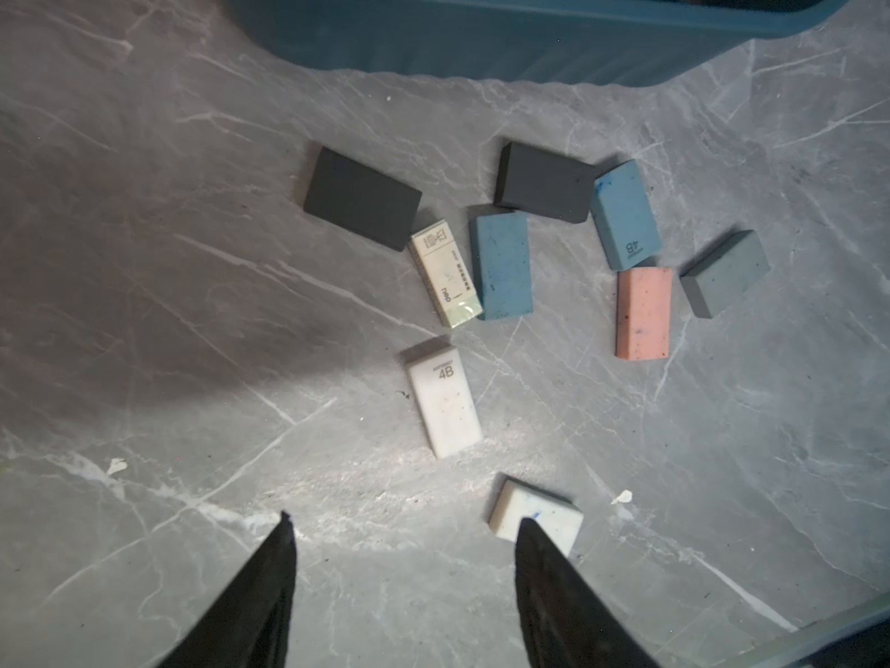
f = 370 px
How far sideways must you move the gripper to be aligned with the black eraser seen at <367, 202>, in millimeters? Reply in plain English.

Best guess: 17 mm left.

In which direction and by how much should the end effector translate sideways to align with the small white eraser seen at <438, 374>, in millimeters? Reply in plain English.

Roughly 13 mm right.

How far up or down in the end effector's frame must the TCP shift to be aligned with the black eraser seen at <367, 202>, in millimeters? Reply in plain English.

In the gripper's own frame, the vertical correction needed to align with the black eraser seen at <367, 202> is 61 mm up.

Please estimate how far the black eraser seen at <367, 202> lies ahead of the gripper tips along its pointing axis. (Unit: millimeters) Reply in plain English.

Estimated 97 mm.

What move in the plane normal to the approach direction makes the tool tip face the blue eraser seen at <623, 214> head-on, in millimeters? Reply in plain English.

103 mm right and 52 mm up should do it.

